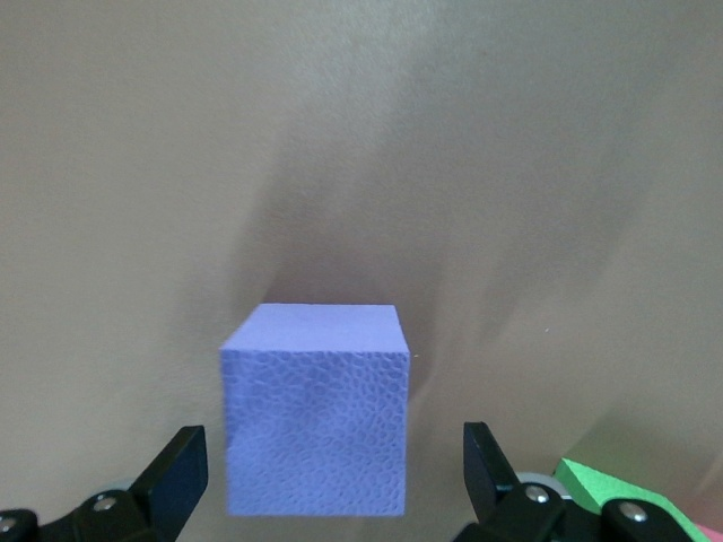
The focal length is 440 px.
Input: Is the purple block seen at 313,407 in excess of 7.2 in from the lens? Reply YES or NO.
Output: NO
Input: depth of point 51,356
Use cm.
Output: 19.8
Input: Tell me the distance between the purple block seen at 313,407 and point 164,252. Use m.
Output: 0.101
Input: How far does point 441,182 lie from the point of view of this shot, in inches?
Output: 7.4
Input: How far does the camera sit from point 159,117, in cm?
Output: 17.9
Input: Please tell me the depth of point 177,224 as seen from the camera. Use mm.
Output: 188
